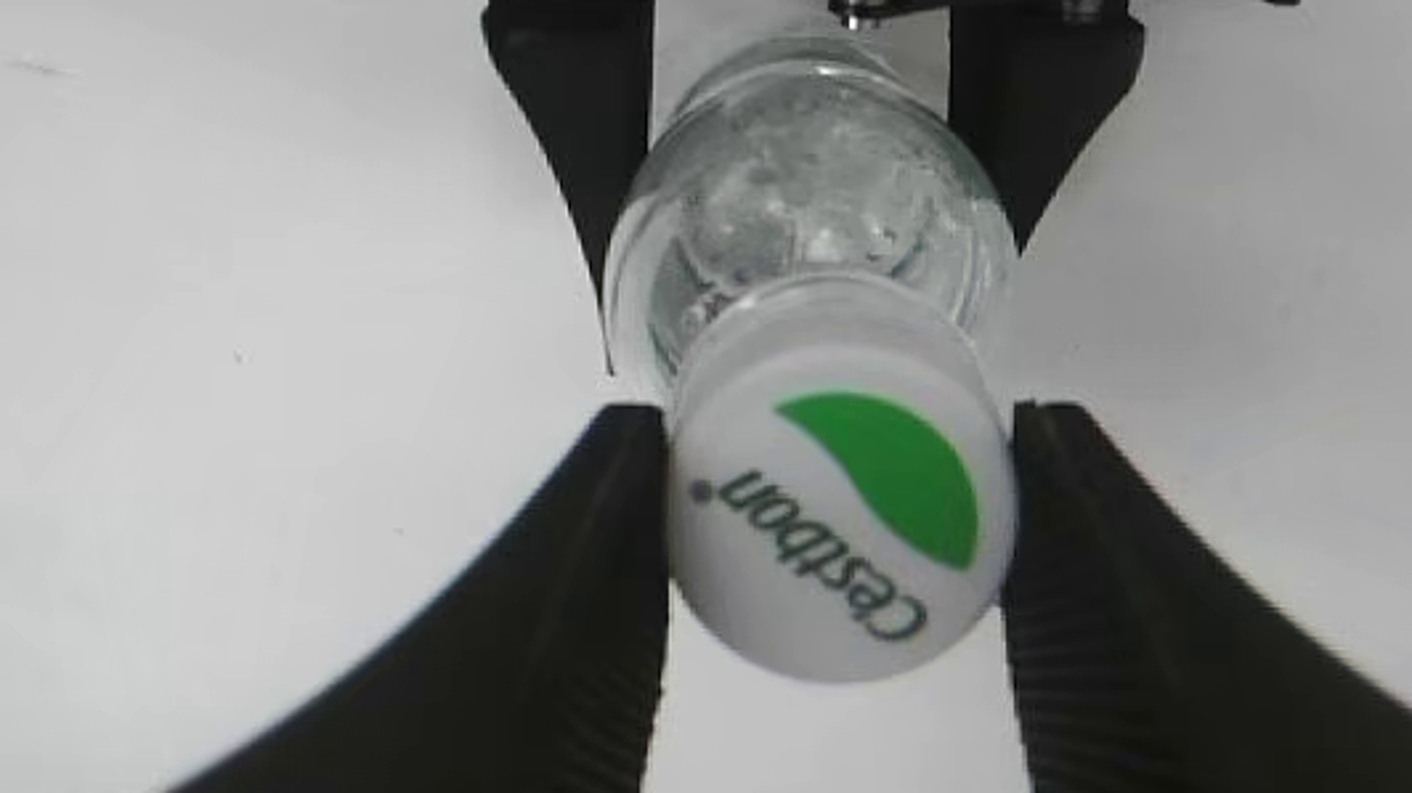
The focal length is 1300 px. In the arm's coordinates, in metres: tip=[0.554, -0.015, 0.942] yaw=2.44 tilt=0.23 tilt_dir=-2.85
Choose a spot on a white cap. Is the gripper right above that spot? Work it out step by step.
White cap: at (837, 505)
Spot straight below the gripper: (843, 505)
Offset right in the image ≈ -0.002 m
Offset up in the image ≈ 0.006 m
Image right, in the arm's axes = (cos(yaw), sin(yaw)) = (cos(2.44), sin(2.44)) = (-0.764, 0.645)
Image up, in the arm's axes = (-sin(yaw), cos(yaw)) = (-0.645, -0.764)
Move = offset right * image right + offset up * image up = -0.002 * (-0.764, 0.645) + 0.006 * (-0.645, -0.764) = (-0.002, -0.006) m
Goal = tip + move = (0.554, -0.015) + (-0.002, -0.006) = (0.552, -0.021) m
Distance to move = sqrt((-0.002)^2 + (-0.006)^2) = 0.006 m
Lined up (within 0.02 m)? 0.006 < 0.02, so yes
